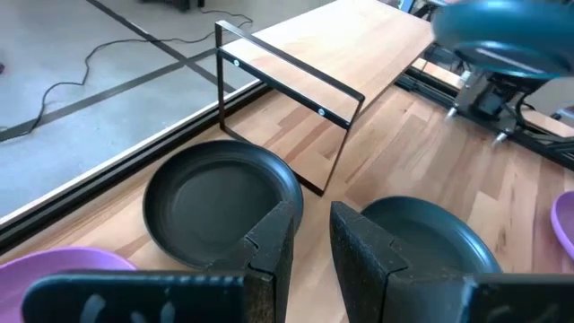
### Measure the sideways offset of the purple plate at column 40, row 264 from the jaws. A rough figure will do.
left by 10 in

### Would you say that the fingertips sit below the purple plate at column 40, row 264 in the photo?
no

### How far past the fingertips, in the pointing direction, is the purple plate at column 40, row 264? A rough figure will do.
5 in

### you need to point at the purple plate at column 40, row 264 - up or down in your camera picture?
down

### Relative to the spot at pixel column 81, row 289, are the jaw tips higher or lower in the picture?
higher

